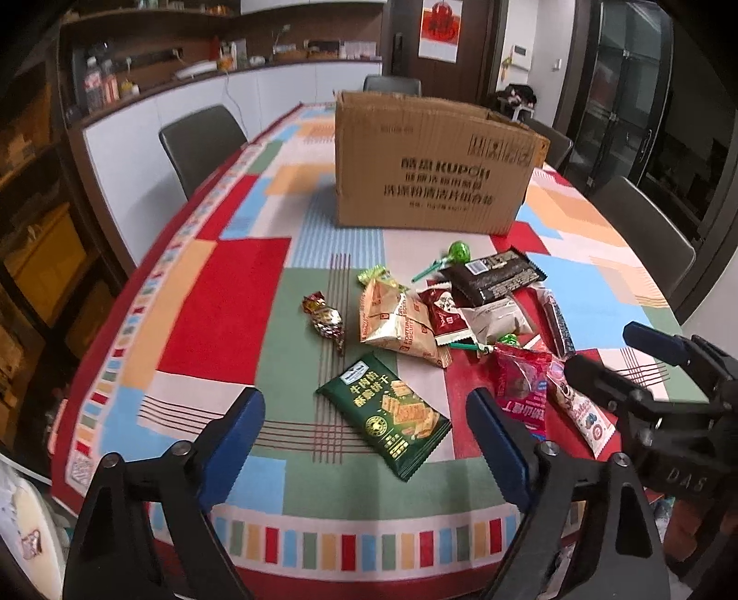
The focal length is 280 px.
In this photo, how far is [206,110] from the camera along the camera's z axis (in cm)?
66.9

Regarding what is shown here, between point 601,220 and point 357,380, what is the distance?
2.146 ft

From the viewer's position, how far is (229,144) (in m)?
0.79

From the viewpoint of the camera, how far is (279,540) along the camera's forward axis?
13.1cm

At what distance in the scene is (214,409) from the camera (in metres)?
0.18

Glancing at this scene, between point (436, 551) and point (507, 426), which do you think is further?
point (436, 551)

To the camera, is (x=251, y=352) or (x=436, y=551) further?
(x=251, y=352)

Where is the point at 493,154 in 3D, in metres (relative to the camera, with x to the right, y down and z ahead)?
(0.140, -0.174, 0.251)

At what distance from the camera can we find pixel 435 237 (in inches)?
13.03

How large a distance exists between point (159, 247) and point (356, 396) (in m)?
0.33

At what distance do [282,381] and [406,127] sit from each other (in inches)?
10.14

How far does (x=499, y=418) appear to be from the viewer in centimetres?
8.6

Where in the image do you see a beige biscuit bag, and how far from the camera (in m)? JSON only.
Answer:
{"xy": [397, 323], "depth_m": 0.199}

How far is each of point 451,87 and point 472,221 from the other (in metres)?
2.46

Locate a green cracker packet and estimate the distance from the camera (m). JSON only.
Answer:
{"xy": [388, 416], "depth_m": 0.182}

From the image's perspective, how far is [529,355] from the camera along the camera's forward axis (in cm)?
19.8

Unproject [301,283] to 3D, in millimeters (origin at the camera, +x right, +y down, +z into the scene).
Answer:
(-63, -31, 273)

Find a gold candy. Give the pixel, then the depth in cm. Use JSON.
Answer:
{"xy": [325, 319], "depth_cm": 22.5}

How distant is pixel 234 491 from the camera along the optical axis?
0.489 feet

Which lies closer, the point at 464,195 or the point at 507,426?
the point at 507,426

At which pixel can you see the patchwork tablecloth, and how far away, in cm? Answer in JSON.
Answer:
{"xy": [222, 296], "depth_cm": 25.6}

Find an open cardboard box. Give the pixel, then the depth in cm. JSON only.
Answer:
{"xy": [429, 162], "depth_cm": 26.4}
